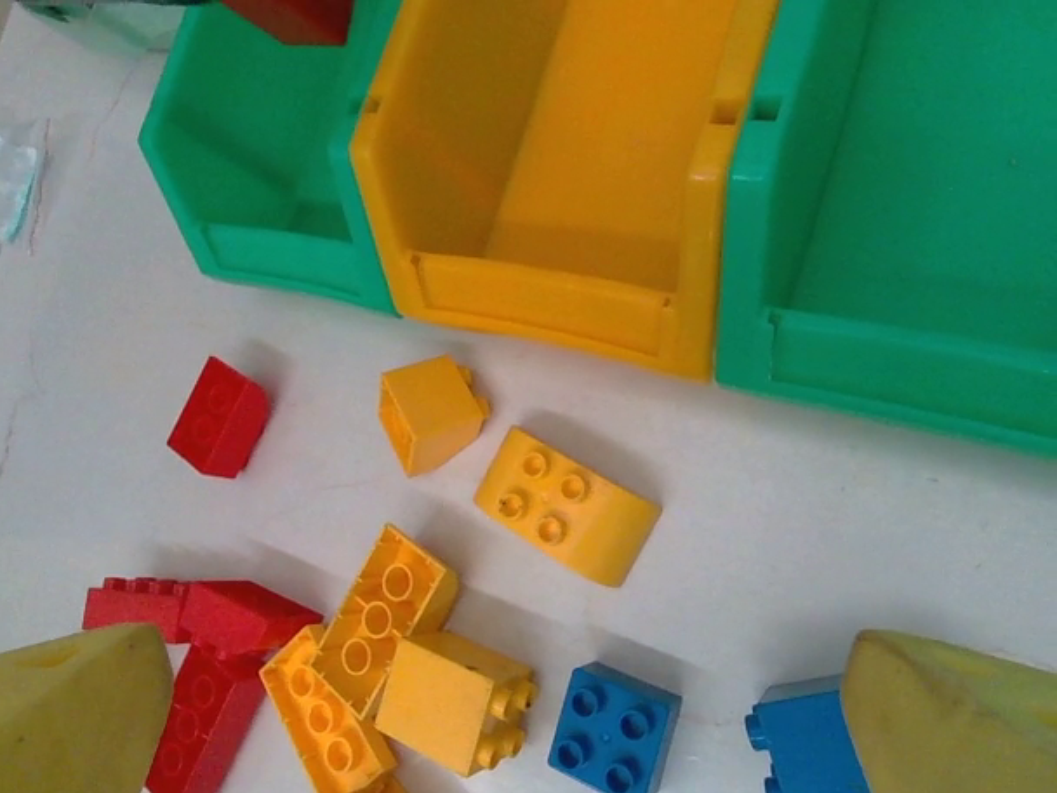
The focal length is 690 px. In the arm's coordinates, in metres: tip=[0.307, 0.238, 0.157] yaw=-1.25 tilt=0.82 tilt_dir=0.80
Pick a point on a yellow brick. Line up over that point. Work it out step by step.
Yellow brick: pixel (583, 520)
Where the gripper would land: (701, 619)
Gap right in the image ≈ -0.033 m
Gap up in the image ≈ 0.031 m
Image right, in the arm's axes = (cos(yaw), sin(yaw)) = (cos(-1.25), sin(-1.25)) = (0.315, -0.949)
Image up, in the arm's axes = (-sin(yaw), cos(yaw)) = (0.949, 0.315)
Move = gap right × image right + gap up × image up = -0.033 × (0.315, -0.949) + 0.031 × (0.949, 0.315) = (0.019, 0.041) m
New position = tip + move = (0.307, 0.238) + (0.019, 0.041) = (0.326, 0.279) m
Distance to move = √(0.019² + 0.041²) = 0.045 m
Lined up before moving (within 0.02 m)? 0.045 ≥ 0.02, so no
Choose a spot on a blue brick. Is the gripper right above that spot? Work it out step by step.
Blue brick: pixel (614, 731)
Where the gripper would land: (701, 619)
Gap right in the image ≈ -0.024 m
Gap up in the image ≈ -0.032 m
Image right, in the arm's axes = (cos(yaw), sin(yaw)) = (cos(-1.25), sin(-1.25)) = (0.315, -0.949)
Image up, in the arm's axes = (-sin(yaw), cos(yaw)) = (0.949, 0.315)
Move = gap right × image right + gap up × image up = -0.024 × (0.315, -0.949) + (-0.032) × (0.949, 0.315) = (-0.038, 0.013) m
New position = tip + move = (0.307, 0.238) + (-0.038, 0.013) = (0.269, 0.251) m
Distance to move = √((-0.038)² + 0.013²) = 0.040 m
Lined up (within 0.02 m)? 0.040 ≥ 0.02, so no
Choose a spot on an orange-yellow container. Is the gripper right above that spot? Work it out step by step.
Orange-yellow container: pixel (541, 152)
Where the gripper would land: (701, 619)
Gap right in the image ≈ -0.051 m
Gap up in the image ≈ 0.182 m
Image right, in the arm's axes = (cos(yaw), sin(yaw)) = (cos(-1.25), sin(-1.25)) = (0.315, -0.949)
Image up, in the arm's axes = (-sin(yaw), cos(yaw)) = (0.949, 0.315)
Move = gap right × image right + gap up × image up = -0.051 × (0.315, -0.949) + 0.182 × (0.949, 0.315) = (0.157, 0.106) m
New position = tip + move = (0.307, 0.238) + (0.157, 0.106) = (0.464, 0.344) m
Distance to move = √(0.157² + 0.106²) = 0.189 m
Lined up (within 0.02 m)? 0.189 ≥ 0.02, so no
